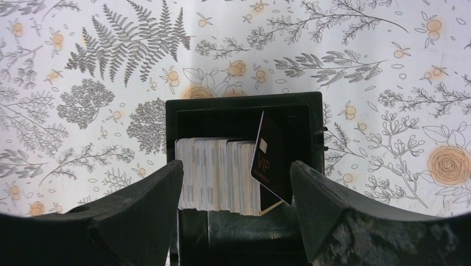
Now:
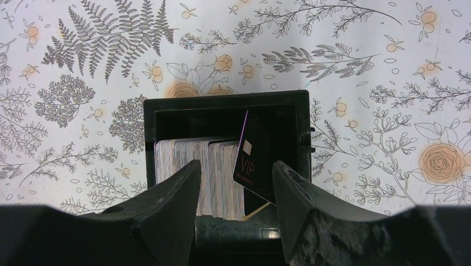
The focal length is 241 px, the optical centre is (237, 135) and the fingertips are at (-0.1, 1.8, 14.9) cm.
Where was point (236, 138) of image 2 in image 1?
[251, 138]
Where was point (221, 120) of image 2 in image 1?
[238, 120]
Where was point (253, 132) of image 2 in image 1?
[268, 132]
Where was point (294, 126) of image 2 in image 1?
[307, 125]
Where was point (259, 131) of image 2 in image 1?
[274, 131]
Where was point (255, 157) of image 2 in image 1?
[271, 155]
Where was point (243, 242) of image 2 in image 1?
[256, 241]
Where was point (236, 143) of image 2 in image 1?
[252, 142]
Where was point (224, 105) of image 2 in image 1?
[241, 106]
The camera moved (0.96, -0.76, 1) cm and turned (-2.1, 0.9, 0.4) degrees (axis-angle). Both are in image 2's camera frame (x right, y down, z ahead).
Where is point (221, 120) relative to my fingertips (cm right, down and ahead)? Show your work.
Match in image 1: (238, 120)
Lens distortion: small
Corrected for the turn = (238, 120) rotated by (2.1, -0.9, -0.4) degrees = (234, 111)
Parallax in x = 234 − 221 = 13 px
Pixels from centre = 234 − 237 = -3 px
Depth = (focal length × move right − pixels from centre × move ahead) ÷ parallax = (241 × 0.96 − (-3) × 1) ÷ 13 = (231.36 − (-3)) ÷ 13 = 234.36 ÷ 13 = 18.0 cm
Right of the camera = (x − centre x) × depth ÷ focal length = (221 − 237) × 18.0 ÷ 241 = -1.2 cm
Down from the camera = (y − centre y) × depth ÷ focal length = (120 − 135) × 18.0 ÷ 241 = -1.1 cm
Offset = (right, down, depth) − fingertips = (-1.2, -1.1, 18.0) − (-0.1, 1.8, 14.9) = (-1.1, -2.9, 3.1) cm
Between the fingers? no
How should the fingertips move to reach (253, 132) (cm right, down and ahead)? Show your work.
Match in image 1: (268, 132)
Lens distortion: small
Corrected for the turn = (268, 132) rotated by (2.1, -0.9, -0.4) degrees = (264, 123)
Parallax in x = 264 − 253 = 11 px
Pixels from centre = 264 − 237 = 27 px
Depth = (focal length × move right − pixels from centre × move ahead) ÷ parallax = (241 × 0.96 − 27 × 1) ÷ 11 = (231.36 − 27) ÷ 11 = 204.36 ÷ 11 = 18.6 cm
Right of the camera = (x − centre x) × depth ÷ focal length = (253 − 237) × 18.6 ÷ 241 = 1.2 cm
Down from the camera = (y − centre y) × depth ÷ focal length = (132 − 135) × 18.6 ÷ 241 = -0.2 cm
Offset = (right, down, depth) − fingertips = (1.2, -0.2, 18.6) − (-0.1, 1.8, 14.9) = (1.3, -2.0, 3.7) cm
Between the fingers? no
